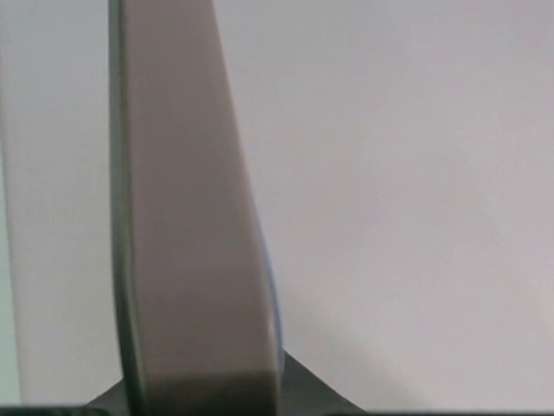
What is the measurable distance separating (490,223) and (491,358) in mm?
167

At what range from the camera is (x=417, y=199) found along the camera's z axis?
0.625 m

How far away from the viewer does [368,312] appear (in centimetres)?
64.1

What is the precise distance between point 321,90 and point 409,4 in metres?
0.128

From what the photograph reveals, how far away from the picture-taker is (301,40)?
0.602 meters

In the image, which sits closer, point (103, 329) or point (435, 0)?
point (435, 0)

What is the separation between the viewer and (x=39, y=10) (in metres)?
0.597

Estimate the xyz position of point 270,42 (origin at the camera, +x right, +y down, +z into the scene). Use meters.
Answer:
(-0.009, -0.184, 0.602)

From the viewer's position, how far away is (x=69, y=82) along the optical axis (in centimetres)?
60.6

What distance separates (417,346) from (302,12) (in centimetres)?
41.2

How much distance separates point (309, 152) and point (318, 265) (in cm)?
13.3

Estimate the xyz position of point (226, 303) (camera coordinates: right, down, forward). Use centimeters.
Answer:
(-0.5, 1.0, 5.5)

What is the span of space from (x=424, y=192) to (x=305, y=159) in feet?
0.467

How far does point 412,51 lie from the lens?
60.6 centimetres

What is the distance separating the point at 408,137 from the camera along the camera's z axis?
61.6 centimetres

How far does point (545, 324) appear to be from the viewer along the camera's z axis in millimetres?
644

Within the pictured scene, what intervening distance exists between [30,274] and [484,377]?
58.1cm

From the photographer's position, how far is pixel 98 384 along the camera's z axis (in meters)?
0.652

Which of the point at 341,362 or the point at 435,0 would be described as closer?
the point at 435,0

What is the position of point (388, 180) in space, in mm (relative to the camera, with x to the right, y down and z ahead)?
(126, -30, 622)
